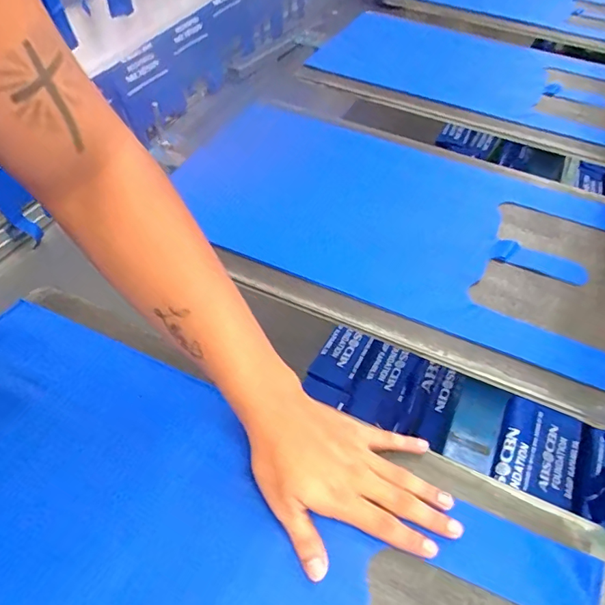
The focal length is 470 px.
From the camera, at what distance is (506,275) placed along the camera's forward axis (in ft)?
1.902

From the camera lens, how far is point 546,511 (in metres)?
0.385

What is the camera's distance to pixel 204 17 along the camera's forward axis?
2.104 meters

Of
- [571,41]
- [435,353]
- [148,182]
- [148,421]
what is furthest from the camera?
[571,41]

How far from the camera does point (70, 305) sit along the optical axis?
1.685 feet

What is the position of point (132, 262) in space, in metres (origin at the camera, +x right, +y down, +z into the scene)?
(-0.124, -0.029, 0.354)

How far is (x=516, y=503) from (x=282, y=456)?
205 millimetres

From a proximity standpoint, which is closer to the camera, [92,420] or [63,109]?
[63,109]

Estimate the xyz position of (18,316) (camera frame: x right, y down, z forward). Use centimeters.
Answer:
(-29.4, 1.5, 50.2)

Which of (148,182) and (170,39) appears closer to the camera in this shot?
(148,182)

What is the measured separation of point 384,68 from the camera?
1266 millimetres

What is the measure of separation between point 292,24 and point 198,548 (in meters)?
2.763

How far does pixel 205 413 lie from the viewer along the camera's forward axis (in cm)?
43.1

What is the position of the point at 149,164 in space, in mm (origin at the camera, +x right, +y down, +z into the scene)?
(-115, -103, 364)

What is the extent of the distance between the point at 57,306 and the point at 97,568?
0.891 ft

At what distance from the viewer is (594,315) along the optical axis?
526 millimetres

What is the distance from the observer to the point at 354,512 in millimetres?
363

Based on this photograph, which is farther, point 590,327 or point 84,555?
point 590,327

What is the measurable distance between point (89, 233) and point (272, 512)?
0.843ft

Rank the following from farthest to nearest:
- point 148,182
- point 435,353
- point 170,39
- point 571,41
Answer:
point 170,39, point 571,41, point 435,353, point 148,182

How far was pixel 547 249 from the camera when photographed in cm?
60.7

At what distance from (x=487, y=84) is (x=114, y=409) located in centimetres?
93.9

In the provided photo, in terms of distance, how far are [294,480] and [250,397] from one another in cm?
7.2
